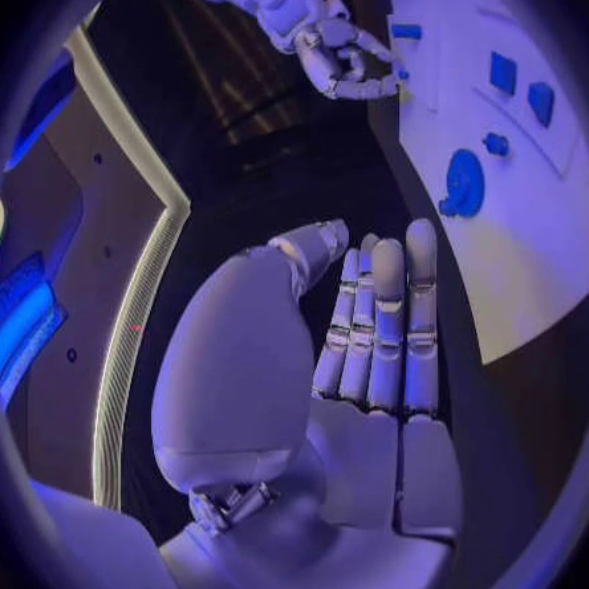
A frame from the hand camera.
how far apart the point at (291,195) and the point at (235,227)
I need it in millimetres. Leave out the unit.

387

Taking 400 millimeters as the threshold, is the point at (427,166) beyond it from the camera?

no

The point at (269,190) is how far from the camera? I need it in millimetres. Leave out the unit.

1114

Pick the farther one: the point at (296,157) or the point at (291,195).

point at (296,157)

